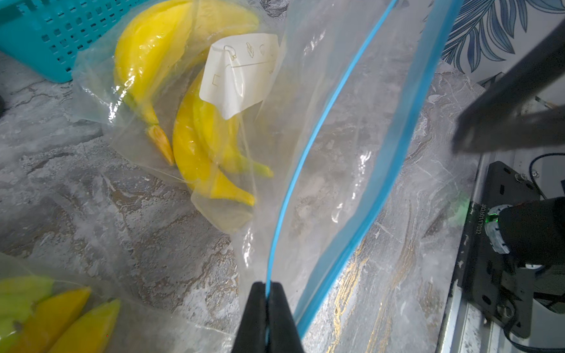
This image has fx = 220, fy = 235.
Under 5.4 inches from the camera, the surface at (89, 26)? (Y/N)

N

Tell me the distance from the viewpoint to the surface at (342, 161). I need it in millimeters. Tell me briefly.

The depth of the surface at (342, 161) is 279 millimeters.

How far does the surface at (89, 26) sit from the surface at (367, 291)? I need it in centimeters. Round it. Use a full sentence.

The distance from the surface at (367, 291) to the surface at (89, 26) is 37 centimeters.

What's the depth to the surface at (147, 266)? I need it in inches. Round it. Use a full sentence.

From where the picture was taken, the surface at (147, 266) is about 7 inches away.

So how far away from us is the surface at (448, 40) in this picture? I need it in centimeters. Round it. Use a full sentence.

From the lens, the surface at (448, 40) is about 45 centimeters away.

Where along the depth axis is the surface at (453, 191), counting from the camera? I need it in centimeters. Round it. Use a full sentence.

The surface at (453, 191) appears at a camera distance of 31 centimeters.

